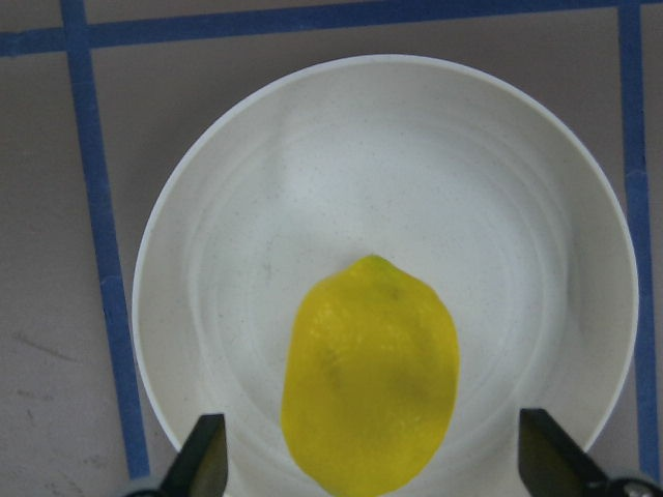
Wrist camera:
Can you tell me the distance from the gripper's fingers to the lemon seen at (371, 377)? The straight-line distance between the gripper tips and the lemon seen at (371, 377) is 20 mm.
